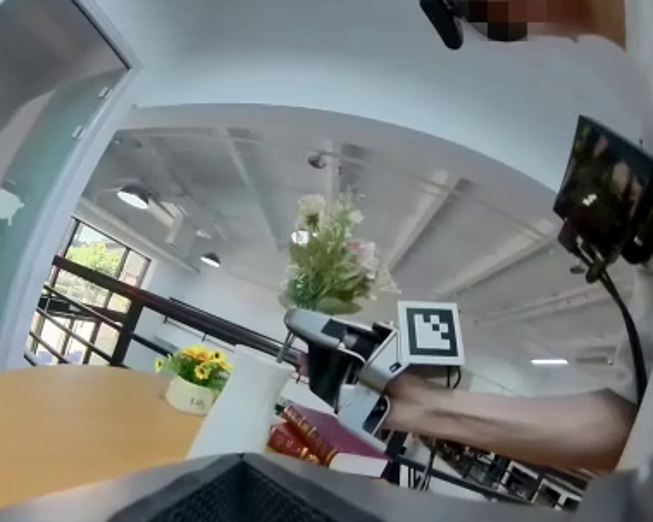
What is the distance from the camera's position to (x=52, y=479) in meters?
0.105

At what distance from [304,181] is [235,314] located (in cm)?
332.5

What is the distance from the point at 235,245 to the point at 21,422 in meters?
6.321

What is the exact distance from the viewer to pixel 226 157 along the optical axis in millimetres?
3906

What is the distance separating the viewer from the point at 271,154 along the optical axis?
3.818 m

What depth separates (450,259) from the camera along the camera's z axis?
5.248 metres

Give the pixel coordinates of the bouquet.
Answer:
(331, 261)

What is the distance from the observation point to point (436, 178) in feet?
11.440

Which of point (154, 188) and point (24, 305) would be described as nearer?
point (24, 305)

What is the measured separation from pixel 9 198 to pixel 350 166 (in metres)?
3.781

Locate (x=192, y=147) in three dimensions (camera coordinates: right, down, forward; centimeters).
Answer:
(-195.0, -190.4, 374.2)

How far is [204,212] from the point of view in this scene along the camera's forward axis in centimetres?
521.6

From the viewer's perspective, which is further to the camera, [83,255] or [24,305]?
[83,255]

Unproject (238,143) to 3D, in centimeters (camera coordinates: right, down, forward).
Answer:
(-115.9, -175.4, 365.7)

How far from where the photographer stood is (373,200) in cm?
444.2

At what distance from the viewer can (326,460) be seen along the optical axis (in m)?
0.420

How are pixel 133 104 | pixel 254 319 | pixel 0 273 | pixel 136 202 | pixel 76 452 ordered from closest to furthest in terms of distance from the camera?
pixel 76 452, pixel 0 273, pixel 133 104, pixel 136 202, pixel 254 319

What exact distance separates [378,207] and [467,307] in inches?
138.77
